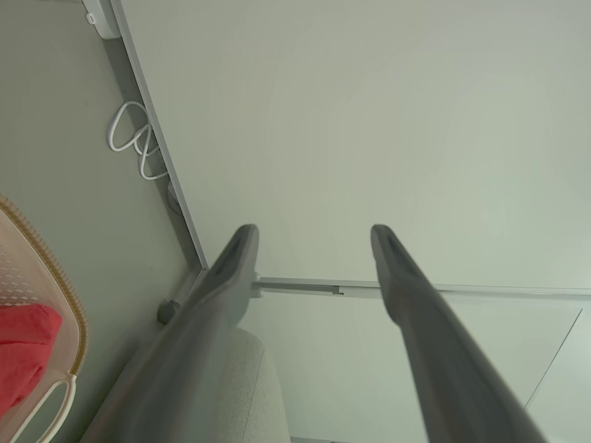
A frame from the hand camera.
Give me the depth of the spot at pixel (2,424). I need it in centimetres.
approx. 36.9 centimetres
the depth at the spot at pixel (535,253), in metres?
approx. 0.753 metres
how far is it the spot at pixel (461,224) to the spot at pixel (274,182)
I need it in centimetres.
approx. 49.5 centimetres
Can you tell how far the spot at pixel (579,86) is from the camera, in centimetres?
approx. 51.7 centimetres
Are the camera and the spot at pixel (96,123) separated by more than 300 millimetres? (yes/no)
yes
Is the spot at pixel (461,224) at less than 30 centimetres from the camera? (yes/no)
no
